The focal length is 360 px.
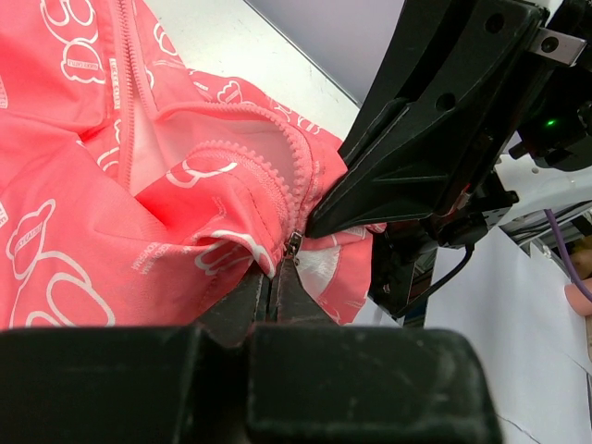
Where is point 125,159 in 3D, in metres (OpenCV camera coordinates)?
(-0.125, -0.050, 0.275)

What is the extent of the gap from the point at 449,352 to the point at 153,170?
28.8 cm

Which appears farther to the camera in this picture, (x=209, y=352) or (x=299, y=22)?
(x=299, y=22)

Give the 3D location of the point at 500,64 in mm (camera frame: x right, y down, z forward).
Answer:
(86, -66, 147)

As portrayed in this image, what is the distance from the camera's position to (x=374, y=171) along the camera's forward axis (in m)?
0.160

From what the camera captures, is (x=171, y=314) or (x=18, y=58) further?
(x=18, y=58)

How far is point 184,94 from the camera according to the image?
30.2 cm

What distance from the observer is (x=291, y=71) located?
1.794 ft

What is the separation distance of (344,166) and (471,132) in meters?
0.063

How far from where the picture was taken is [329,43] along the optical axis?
619 millimetres

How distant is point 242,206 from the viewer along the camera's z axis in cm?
11.7

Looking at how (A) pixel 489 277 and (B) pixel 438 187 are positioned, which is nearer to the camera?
(B) pixel 438 187

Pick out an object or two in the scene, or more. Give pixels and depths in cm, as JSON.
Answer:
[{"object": "zipper slider", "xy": [293, 244], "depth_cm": 14.7}]

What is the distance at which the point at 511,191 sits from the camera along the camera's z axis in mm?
358

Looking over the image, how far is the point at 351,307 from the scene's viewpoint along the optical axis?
20.2 centimetres

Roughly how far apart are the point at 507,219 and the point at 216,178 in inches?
14.56

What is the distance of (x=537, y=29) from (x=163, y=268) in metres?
0.171

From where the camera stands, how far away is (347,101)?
23.69 inches
